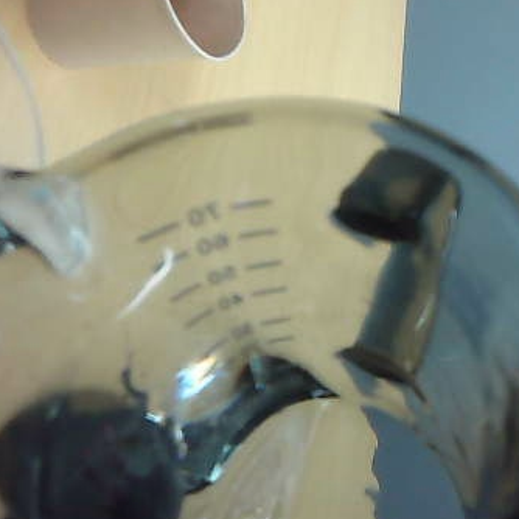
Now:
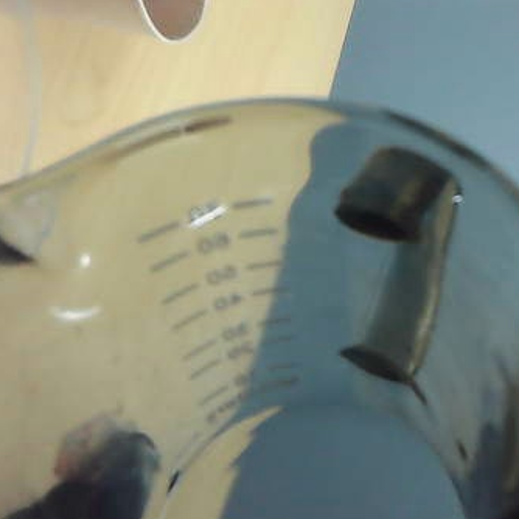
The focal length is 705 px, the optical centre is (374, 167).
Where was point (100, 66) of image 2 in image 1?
[170, 99]
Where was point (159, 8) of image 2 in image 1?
[204, 31]
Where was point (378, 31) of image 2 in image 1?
[447, 6]
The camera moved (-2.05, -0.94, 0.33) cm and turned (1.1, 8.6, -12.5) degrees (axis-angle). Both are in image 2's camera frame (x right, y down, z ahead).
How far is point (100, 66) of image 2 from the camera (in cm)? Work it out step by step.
In image 1: (170, 99)
Lens distortion: small
With the camera's turn undone = (170, 99) rotated by (-1.1, -8.6, 12.5) degrees = (70, 52)
Disparity in x = 70 - 100 = -30 px
Pixels from centre = 70 - 374 = -304 px
Depth = (focal length · move right - pixels from centre · move ahead) / disparity = (705 · (-2.05) - (-304) · 0.33) / (-30) = (-1445.25 - (-100.32)) / (-30) = -1344.93 / (-30) = 44.8 cm
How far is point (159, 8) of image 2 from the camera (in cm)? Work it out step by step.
In image 1: (204, 31)
Lens distortion: small
With the camera's turn undone = (204, 31) rotated by (-1.1, -8.6, 12.5) degrees = (123, -8)
Disparity in x = 123 - 159 = -36 px
Pixels from centre = 123 - 374 = -251 px
Depth = (focal length · move right - pixels from centre · move ahead) / disparity = (705 · (-2.05) - (-251) · 0.33) / (-36) = (-1445.25 - (-82.83)) / (-36) = -1362.42 / (-36) = 37.8 cm
